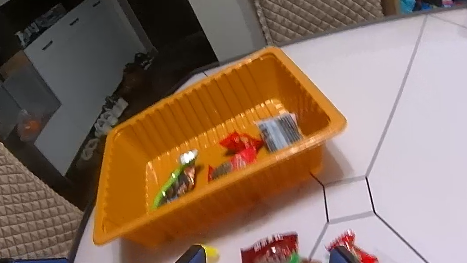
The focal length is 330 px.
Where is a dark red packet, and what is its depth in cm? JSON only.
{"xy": [274, 249], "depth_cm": 29.3}
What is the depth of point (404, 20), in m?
0.519
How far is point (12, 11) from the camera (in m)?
1.584
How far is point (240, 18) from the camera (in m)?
1.355
